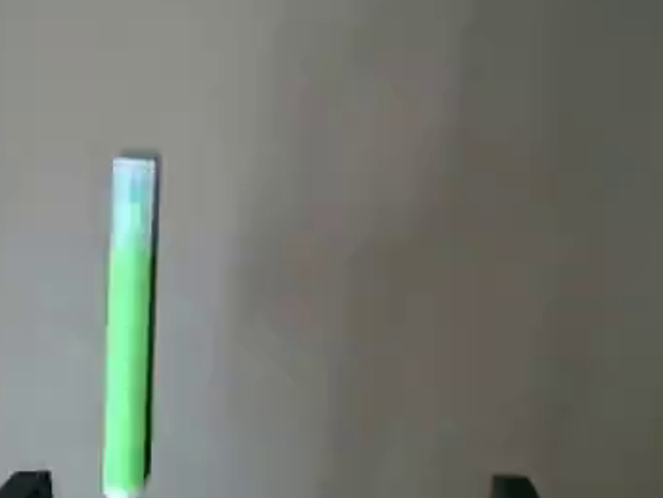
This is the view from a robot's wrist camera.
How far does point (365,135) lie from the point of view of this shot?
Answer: 27.4 cm
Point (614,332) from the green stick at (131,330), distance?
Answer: 18.2 cm
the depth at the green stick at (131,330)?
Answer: 28.1 cm
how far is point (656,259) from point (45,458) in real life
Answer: 24.5 cm
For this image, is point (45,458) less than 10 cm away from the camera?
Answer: no
